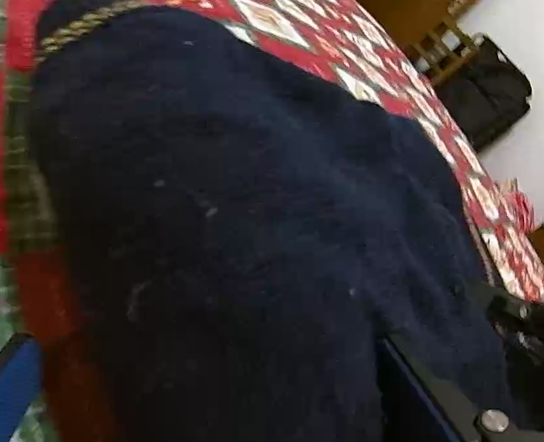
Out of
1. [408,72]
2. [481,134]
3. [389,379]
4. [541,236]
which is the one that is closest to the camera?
[389,379]

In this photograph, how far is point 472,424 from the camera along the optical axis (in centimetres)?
7.0

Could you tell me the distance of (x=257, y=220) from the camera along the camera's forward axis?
0.085m

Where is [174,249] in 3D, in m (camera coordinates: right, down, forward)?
(-0.020, 0.006, 0.080)

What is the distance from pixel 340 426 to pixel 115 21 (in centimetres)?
13.9

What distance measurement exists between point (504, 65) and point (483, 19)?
1.207 ft

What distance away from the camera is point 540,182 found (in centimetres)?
169.6

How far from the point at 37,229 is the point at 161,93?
6.6 centimetres

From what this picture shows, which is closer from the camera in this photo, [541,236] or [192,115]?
[192,115]

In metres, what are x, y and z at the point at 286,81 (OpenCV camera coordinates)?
(0.007, -0.055, 0.149)

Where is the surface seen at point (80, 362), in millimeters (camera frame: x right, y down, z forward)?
(-57, 44, 104)

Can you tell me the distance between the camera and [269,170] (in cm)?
9.3

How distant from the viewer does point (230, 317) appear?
7.6 centimetres

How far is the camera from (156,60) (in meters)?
0.106

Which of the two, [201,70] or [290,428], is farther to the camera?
[201,70]

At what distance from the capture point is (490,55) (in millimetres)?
1812

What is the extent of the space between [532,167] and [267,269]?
2178mm

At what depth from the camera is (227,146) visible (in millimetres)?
92

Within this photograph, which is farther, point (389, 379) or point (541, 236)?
point (541, 236)

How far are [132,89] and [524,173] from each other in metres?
2.187

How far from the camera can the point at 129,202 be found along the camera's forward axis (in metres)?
0.084

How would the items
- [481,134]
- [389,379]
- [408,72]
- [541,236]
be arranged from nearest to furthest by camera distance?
[389,379] → [408,72] → [541,236] → [481,134]
